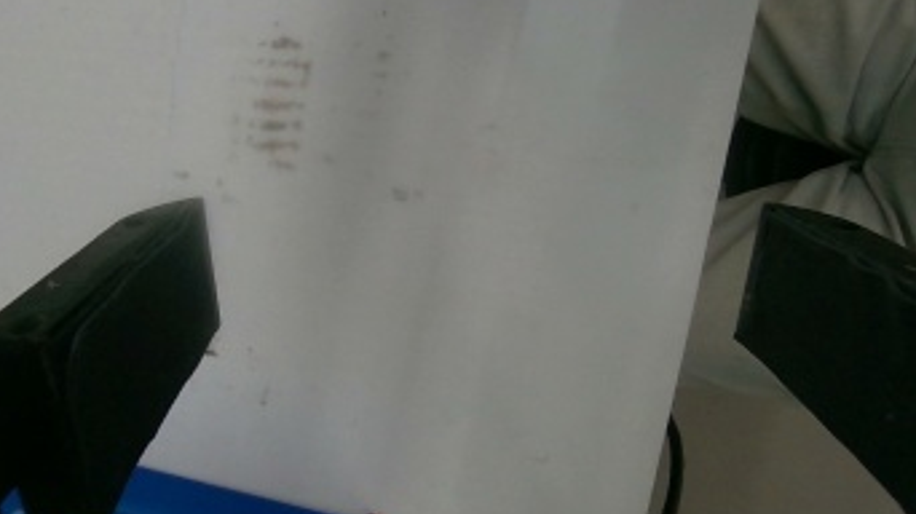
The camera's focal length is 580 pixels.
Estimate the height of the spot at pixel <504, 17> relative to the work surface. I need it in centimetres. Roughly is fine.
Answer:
about 0 cm
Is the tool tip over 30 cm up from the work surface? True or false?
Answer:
false
